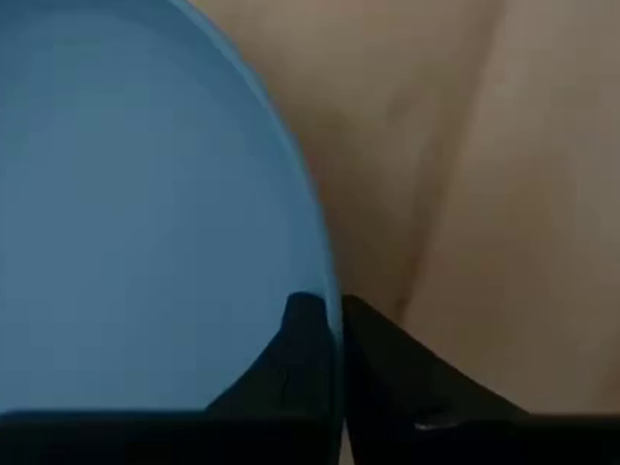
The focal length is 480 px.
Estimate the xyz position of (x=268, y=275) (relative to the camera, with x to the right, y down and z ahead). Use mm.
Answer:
(-11, 11, 121)

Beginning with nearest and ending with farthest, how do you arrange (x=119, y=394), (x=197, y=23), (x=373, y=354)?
(x=373, y=354) < (x=197, y=23) < (x=119, y=394)

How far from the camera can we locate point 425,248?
0.127 metres

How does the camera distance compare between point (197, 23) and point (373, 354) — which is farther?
point (197, 23)

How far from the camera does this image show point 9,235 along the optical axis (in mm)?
160

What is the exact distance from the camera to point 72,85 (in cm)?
14.3

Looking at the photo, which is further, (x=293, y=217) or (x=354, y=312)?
(x=293, y=217)

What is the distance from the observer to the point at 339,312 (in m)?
0.093

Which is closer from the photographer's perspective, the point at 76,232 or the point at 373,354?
the point at 373,354

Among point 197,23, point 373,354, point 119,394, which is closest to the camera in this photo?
point 373,354

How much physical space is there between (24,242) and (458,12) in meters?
0.150

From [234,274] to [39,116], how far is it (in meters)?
0.084

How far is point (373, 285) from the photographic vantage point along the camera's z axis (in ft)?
0.433

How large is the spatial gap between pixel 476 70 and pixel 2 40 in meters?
0.141

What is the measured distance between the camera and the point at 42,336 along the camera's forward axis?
0.159 meters

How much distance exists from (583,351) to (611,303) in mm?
13

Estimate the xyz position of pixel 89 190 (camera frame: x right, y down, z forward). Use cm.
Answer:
(-6.8, -1.3, 14.7)

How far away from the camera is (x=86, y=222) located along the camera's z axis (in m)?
0.149

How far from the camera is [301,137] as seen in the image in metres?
0.136

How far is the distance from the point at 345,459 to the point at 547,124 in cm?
10.4

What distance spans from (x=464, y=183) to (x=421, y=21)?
4.3 cm

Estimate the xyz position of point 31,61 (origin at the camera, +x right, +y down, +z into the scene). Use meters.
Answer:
(-0.086, -0.053, 0.145)

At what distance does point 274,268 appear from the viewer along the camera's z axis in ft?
0.393
